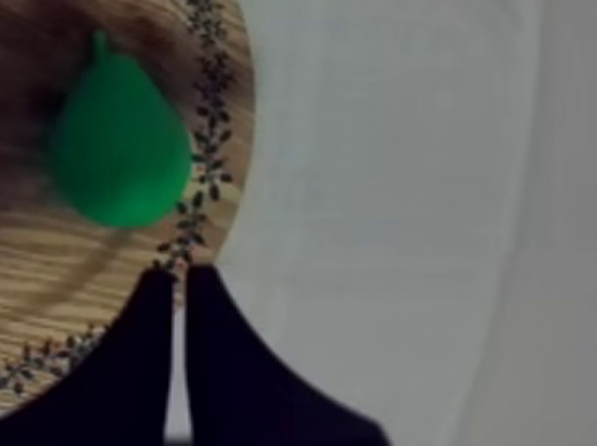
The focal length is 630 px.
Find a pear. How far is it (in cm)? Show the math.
Pixel: (117, 147)
Opposite edges: (92, 218), (153, 81)
Apparent size = √((153 - 92)² + (218 - 81)²) = 150 px
Actual size ≈ 6.6 cm
Depth = focal length × actual size / apparent size = 630 × 6.6 / 150 = 27.7 cm
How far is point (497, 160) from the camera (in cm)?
41.3
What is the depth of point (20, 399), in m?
0.301
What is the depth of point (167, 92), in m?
0.313
